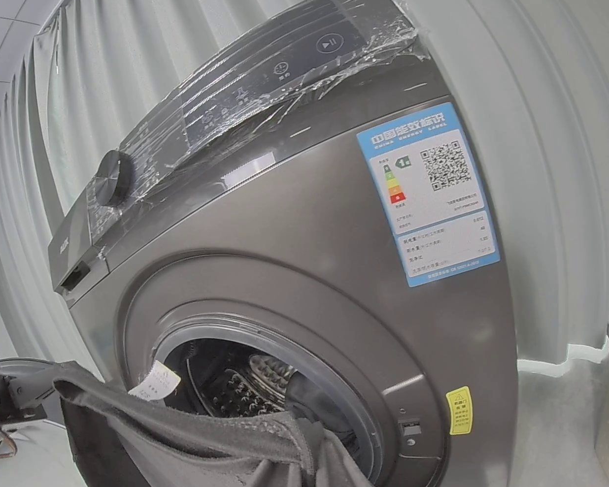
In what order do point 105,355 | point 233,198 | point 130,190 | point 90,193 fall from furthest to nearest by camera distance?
point 105,355 > point 90,193 > point 130,190 > point 233,198

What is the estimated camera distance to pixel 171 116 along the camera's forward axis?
0.696 feet

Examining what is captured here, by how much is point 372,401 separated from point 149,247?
263 millimetres

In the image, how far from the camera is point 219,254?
217mm

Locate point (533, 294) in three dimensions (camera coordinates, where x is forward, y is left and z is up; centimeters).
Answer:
(61.6, -71.2, -12.2)

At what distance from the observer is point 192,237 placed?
218mm

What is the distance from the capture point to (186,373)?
0.35 m

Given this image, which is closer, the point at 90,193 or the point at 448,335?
the point at 448,335

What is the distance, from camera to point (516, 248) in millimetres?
635

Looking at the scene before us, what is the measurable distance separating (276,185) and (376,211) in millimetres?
73

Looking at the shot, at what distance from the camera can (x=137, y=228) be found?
0.776 feet

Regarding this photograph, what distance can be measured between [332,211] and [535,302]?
844mm

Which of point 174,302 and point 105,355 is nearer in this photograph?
point 174,302

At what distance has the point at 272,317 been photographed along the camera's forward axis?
8.55 inches

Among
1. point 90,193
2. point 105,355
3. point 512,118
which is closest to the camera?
point 90,193

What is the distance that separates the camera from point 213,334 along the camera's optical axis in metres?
0.23

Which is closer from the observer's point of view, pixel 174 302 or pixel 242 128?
pixel 242 128

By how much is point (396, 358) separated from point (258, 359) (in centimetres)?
48.3

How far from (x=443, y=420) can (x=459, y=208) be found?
0.583ft

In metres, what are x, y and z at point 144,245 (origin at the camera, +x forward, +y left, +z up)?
(0.238, 0.163, 0.003)

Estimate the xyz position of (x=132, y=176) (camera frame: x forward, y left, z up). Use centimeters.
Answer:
(22.7, 16.9, 7.3)

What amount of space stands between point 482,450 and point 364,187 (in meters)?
0.26

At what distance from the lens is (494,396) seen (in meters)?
0.15
